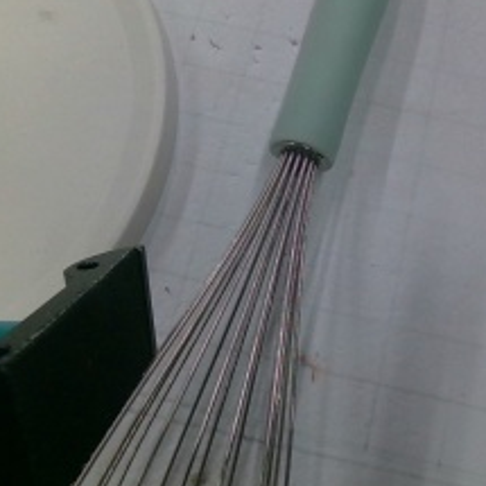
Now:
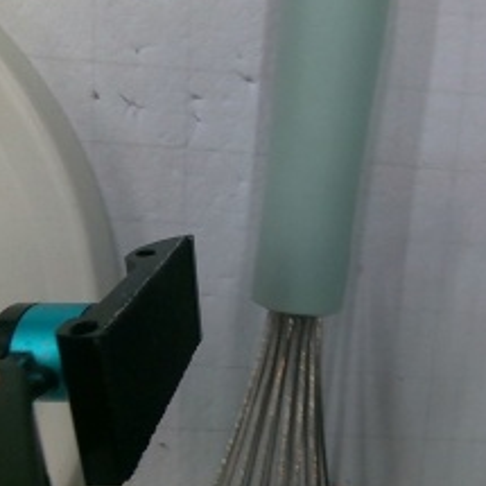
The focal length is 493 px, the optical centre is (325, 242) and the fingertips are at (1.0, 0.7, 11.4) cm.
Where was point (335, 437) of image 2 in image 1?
[312, 309]
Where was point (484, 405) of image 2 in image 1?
[444, 303]
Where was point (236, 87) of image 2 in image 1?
[284, 46]
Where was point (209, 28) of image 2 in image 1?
[274, 11]
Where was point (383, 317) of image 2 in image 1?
[364, 212]
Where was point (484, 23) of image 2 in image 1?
[454, 32]
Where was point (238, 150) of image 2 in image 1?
[278, 82]
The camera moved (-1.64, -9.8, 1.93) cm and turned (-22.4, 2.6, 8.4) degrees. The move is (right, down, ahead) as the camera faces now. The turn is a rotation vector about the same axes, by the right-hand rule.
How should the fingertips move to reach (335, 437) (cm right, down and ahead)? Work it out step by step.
Same point in image 1: (312, 309)
Lens distortion: small
Corrected for the turn = (312, 309) rotated by (22.4, -2.6, -8.4) degrees = (284, 117)
Parallax in y = 117 - 437 = -320 px
Pixels from centre = 117 - 242 = -125 px
Depth = (focal length * move down - pixels from centre * move ahead) / parallax = (493 * (-9.8) - (-125) * 1.93) / (-320) = (-4831.4 - (-241.25)) / (-320) = -4590.15 / (-320) = 14.3 cm
Right of the camera = (x - centre x) * depth / focal length = (335 - 325) * 14.3 / 493 = 0.3 cm
Down from the camera = (y - centre y) * depth / focal length = (437 - 242) * 14.3 / 493 = 5.7 cm
Offset = (right, down, depth) - fingertips = (0.3, 5.7, 14.3) - (1.0, 0.7, 11.4) = (-0.7, 5.0, 2.9) cm
Between the fingers? no
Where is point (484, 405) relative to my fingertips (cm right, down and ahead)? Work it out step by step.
Same point in image 1: (444, 303)
Lens distortion: small
Corrected for the turn = (444, 303) rotated by (22.4, -2.6, -8.4) degrees = (417, 90)
Parallax in y = 90 - 405 = -315 px
Pixels from centre = 90 - 242 = -152 px
Depth = (focal length * move down - pixels from centre * move ahead) / parallax = (493 * (-9.8) - (-152) * 1.93) / (-315) = (-4831.4 - (-293.36)) / (-315) = -4538.04 / (-315) = 14.4 cm
Right of the camera = (x - centre x) * depth / focal length = (484 - 325) * 14.4 / 493 = 4.6 cm
Down from the camera = (y - centre y) * depth / focal length = (405 - 242) * 14.4 / 493 = 4.8 cm
Offset = (right, down, depth) - fingertips = (4.6, 4.8, 14.4) - (1.0, 0.7, 11.4) = (3.6, 4.1, 3.0) cm
Between the fingers? no
